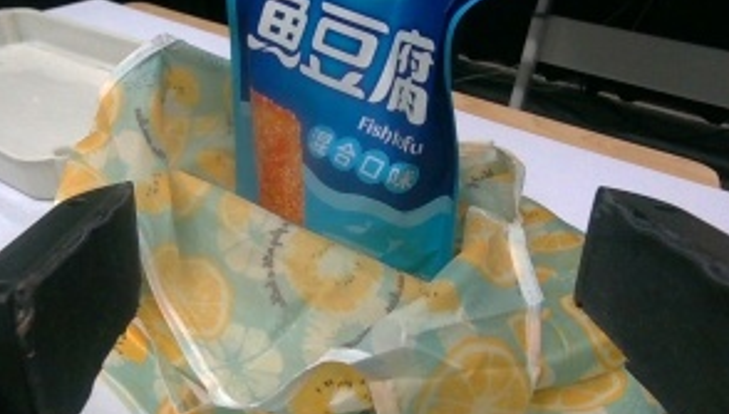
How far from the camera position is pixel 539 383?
0.23 m

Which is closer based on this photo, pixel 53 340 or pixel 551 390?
pixel 53 340

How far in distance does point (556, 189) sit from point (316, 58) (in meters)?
0.26

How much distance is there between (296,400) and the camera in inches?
7.55

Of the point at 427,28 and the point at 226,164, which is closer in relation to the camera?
the point at 427,28

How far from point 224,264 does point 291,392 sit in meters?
0.09

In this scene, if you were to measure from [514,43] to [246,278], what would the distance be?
6.460 ft

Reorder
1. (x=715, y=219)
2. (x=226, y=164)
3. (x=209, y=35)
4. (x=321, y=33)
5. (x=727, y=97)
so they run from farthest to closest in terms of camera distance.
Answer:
(x=727, y=97) > (x=209, y=35) > (x=715, y=219) > (x=226, y=164) > (x=321, y=33)

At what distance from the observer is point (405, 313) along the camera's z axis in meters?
0.19

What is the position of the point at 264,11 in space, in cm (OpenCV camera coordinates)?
(-5.2, -10.1, 27.0)

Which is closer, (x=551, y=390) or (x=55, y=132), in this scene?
(x=551, y=390)

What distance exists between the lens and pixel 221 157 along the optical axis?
36.5 cm

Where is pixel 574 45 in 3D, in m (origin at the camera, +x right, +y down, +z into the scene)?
(0.642, -0.502, 1.730)

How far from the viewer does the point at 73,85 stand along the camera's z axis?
50.4 centimetres

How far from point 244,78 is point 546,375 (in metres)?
0.21

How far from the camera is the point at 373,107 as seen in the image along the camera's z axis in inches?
9.43

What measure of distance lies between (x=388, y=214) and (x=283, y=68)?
9.0 cm

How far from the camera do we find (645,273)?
2.94 inches

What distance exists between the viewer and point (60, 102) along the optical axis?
0.47m

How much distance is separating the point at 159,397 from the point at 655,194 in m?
0.38

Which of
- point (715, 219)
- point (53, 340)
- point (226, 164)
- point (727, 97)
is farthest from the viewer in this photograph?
point (727, 97)

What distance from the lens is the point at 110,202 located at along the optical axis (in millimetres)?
83

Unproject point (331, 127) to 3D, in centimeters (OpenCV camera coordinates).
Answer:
(-1.6, -3.7, 25.0)
